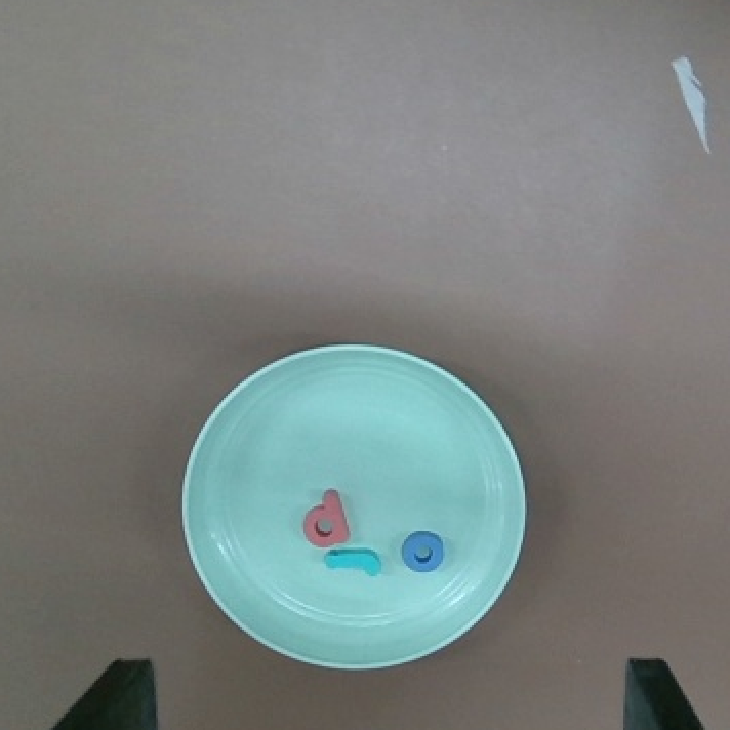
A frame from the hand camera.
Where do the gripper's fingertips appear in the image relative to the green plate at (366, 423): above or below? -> The gripper's fingertips appear below the green plate at (366, 423) in the image.
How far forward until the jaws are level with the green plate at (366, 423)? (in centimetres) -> Still 30.8 cm.
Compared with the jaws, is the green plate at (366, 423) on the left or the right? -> left
